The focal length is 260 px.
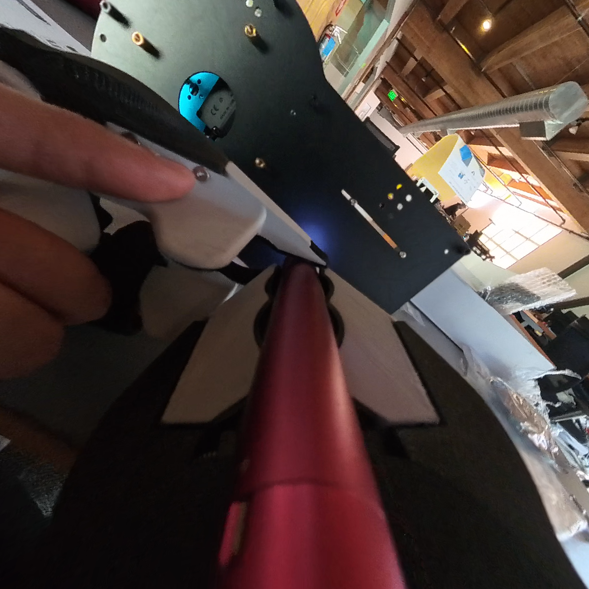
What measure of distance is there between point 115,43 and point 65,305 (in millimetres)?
195

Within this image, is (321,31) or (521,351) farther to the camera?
(321,31)

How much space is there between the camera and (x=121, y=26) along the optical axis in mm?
171

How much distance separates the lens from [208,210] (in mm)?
103

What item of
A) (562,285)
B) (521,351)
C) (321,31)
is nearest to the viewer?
(521,351)

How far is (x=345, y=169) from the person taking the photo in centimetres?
18.5

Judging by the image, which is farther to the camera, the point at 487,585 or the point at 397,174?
the point at 397,174

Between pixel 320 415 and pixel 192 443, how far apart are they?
0.032 metres

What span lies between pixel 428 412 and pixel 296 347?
0.036m

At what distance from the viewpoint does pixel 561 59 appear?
3.970 meters

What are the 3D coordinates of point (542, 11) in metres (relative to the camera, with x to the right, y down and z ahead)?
(3.473, -3.950, 3.574)

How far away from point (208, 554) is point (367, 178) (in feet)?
0.655

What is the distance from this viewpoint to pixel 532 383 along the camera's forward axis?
421 millimetres

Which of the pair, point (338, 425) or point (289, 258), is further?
point (289, 258)

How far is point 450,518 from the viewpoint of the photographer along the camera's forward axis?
0.143 feet

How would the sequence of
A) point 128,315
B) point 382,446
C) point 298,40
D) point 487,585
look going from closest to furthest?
point 487,585
point 382,446
point 128,315
point 298,40

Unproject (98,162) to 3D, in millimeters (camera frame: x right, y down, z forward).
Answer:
(-56, -38, 78)

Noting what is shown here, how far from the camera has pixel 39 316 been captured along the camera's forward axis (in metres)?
0.076

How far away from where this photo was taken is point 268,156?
0.188m

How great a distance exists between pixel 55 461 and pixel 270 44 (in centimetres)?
23.7

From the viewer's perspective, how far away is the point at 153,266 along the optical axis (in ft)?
0.403

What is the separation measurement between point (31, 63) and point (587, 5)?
5.106 meters

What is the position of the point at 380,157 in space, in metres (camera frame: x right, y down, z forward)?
(0.060, -0.094, 0.179)
